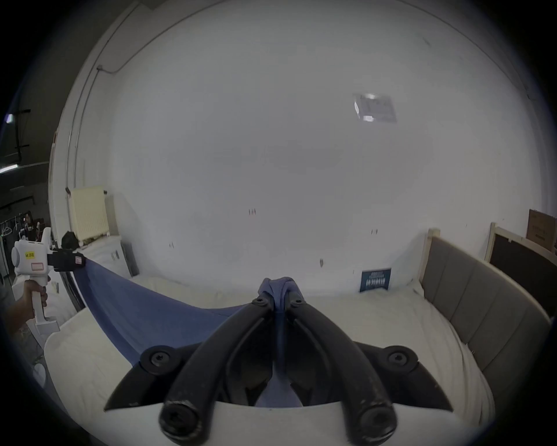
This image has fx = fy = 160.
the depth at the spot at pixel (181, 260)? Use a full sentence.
The camera is separated from the spot at pixel (181, 260) by 995 mm.
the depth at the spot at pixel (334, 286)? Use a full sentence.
The camera is separated from the spot at pixel (334, 286) by 825 mm.
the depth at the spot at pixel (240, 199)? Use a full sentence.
The camera is separated from the spot at pixel (240, 199) by 826 mm.
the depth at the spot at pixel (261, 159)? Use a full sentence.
The camera is separated from the spot at pixel (261, 159) by 765 mm.
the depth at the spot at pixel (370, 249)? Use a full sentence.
The camera is separated from the spot at pixel (370, 249) by 753 mm.
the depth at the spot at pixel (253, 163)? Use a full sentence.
The camera is separated from the spot at pixel (253, 163) by 777 mm.
